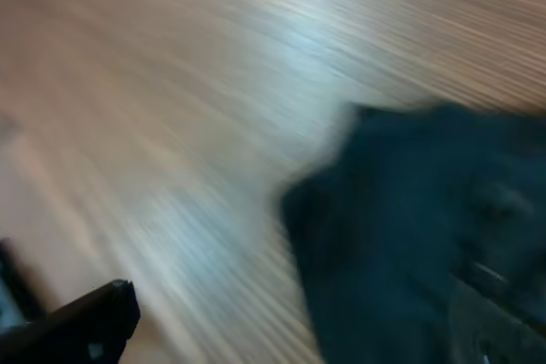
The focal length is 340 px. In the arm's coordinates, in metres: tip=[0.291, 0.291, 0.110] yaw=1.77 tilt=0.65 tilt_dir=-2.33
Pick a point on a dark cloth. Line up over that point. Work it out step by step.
Dark cloth: pixel (413, 237)
Where the gripper would land: (375, 248)
Gap right in the image: about 0.022 m
Gap up in the image: about 0.007 m
Image right, in the arm's axes = (cos(yaw), sin(yaw)) = (cos(1.77), sin(1.77)) = (-0.198, 0.980)
Image up, in the arm's axes = (-sin(yaw), cos(yaw)) = (-0.980, -0.198)
Move = gap right * image right + gap up * image up = 0.022 * (-0.198, 0.980) + 0.007 * (-0.980, -0.198) = (-0.011, 0.020) m
Target = tip + move = (0.291, 0.291) + (-0.011, 0.020) = (0.280, 0.311) m
Distance to move = sqrt((-0.011)^2 + 0.020^2) = 0.023 m
Lined up before the move (within 0.02 m)? 0.023 >= 0.02, so no
